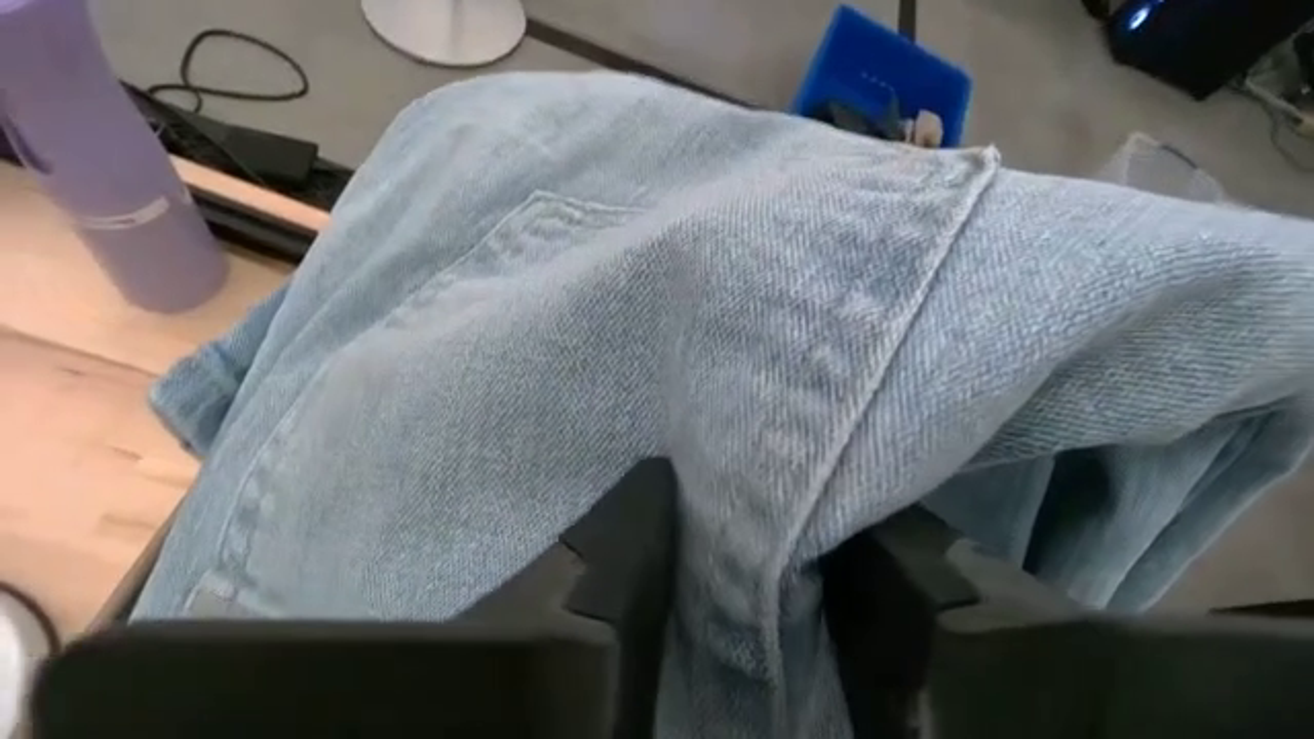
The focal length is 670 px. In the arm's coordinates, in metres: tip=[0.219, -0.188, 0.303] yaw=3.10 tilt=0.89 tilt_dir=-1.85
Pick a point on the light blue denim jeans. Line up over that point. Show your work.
Light blue denim jeans: pixel (678, 308)
Spot straight below the gripper: (728, 484)
Gap right in the image ≈ -0.013 m
Gap up in the image ≈ 0.022 m
Image right, in the arm's axes = (cos(yaw), sin(yaw)) = (cos(3.10), sin(3.10)) = (-0.999, 0.042)
Image up, in the arm's axes = (-sin(yaw), cos(yaw)) = (-0.042, -0.999)
Move = gap right × image right + gap up × image up = -0.013 × (-0.999, 0.042) + 0.022 × (-0.042, -0.999) = (0.012, -0.023) m
Goal = tip + move = (0.219, -0.188) + (0.012, -0.023) = (0.231, -0.211) m
Length of the move = √(0.012² + (-0.023)²) = 0.026 m
Already lined up (within 0.02 m)? 0.026 ≥ 0.02, so no
